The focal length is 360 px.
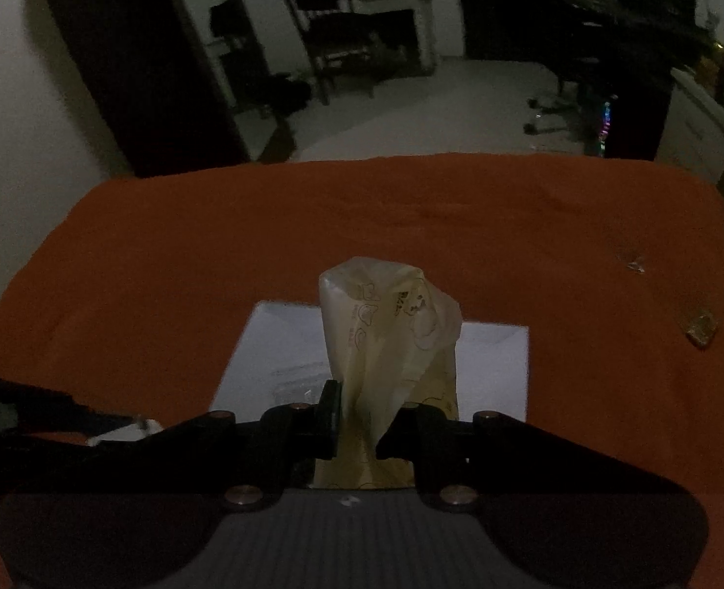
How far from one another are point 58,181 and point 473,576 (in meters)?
1.771

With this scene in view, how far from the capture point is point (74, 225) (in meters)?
0.926

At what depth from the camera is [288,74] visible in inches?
91.77

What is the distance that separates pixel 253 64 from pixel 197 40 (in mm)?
1285

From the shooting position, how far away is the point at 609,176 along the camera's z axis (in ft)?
1.868

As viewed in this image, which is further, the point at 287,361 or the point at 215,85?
the point at 215,85

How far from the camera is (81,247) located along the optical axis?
2.691 feet

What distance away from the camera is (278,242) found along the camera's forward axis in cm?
65.5

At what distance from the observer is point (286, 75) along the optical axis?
91.88 inches

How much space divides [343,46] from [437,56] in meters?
0.712

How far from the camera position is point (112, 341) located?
1.852 feet

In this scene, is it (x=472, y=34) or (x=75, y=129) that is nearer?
(x=75, y=129)

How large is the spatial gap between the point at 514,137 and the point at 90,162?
2054 millimetres

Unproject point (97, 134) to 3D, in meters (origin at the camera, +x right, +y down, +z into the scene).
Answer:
(-1.230, -0.768, 1.250)

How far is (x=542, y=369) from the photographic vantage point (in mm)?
400

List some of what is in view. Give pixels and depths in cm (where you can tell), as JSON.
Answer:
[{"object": "pale yellow plastic packet", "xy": [389, 335]}, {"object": "tiny scrap", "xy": [636, 264], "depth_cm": 44.8}, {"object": "small crumpled wrapper", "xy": [701, 328]}]

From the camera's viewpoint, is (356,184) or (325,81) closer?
(356,184)

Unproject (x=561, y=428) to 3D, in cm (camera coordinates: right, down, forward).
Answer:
(22.9, 15.0, 35.0)
